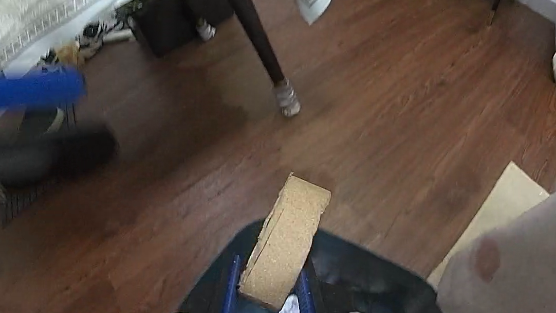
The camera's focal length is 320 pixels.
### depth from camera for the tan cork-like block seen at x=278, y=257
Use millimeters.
106

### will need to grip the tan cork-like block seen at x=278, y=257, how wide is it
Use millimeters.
18

